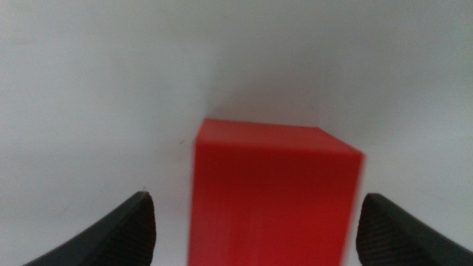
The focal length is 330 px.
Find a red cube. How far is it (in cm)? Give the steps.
Position in the image: (276, 171)
Endpoints: (193, 192), (352, 201)
Size in the image = sqrt((352 - 193)^2 + (201 - 192)^2) = 159 px
Physical size: about 5.9 cm
Depth = focal length * physical size / size in the image = 330 * 5.9 / 159 = 12.2 cm
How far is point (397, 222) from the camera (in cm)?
9.4
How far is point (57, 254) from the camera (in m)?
0.077
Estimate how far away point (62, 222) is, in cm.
15.9
